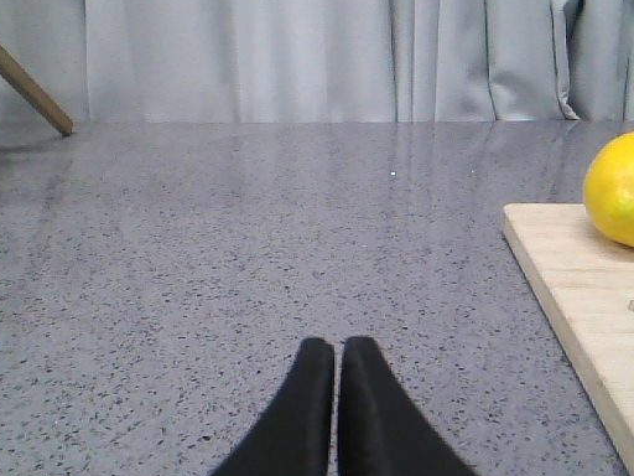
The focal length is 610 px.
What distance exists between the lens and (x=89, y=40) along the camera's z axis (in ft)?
2.28

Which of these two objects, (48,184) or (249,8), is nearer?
(48,184)

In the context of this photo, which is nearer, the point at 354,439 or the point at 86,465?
the point at 354,439

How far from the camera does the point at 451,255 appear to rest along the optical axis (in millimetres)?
380

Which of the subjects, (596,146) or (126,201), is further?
(596,146)

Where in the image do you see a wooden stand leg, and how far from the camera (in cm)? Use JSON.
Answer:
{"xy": [4, 58], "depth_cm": 55.8}

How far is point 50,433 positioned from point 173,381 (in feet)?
0.17

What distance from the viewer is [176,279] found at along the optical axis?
362 millimetres

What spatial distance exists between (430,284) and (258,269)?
103mm

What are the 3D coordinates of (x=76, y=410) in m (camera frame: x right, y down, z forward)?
(-0.098, 0.070, 0.259)

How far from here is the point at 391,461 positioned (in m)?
0.08

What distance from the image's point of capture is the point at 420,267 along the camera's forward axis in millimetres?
367

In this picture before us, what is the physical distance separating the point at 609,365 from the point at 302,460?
0.684 feet

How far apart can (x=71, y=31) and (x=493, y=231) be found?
1.768 ft

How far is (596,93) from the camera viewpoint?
0.70 m

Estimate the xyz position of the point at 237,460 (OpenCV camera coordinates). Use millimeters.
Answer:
(-10, 27, 76)

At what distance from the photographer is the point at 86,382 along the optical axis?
0.904 feet

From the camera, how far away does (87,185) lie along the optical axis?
0.52 meters
